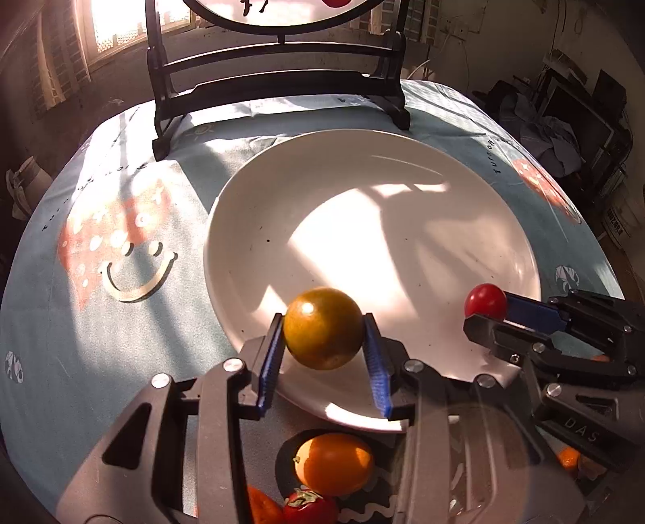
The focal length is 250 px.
[request] I need to know which is nearer the camera, the blue patterned tablecloth @ [121, 241] or the yellow-green round fruit @ [323, 327].
[reply] the yellow-green round fruit
[request] What's the z-distance of the black wooden stand @ [278, 81] from the camera? In mm, please. A rough figure will do.
[reply] about 285 millimeters
[request] What distance is there between the red tomato @ [485, 300] and the orange fruit @ [334, 463]? In mm, please. A rough figure will do.
[reply] about 117 millimeters
[request] Compute the depth of the orange fruit @ [334, 463] in camera coordinates. In mm, please. A rough figure will do.
[reply] about 83 millimeters
[request] The red tomato @ [485, 300] — depth? In mm, please. A rough figure will do.
[reply] about 118 millimeters
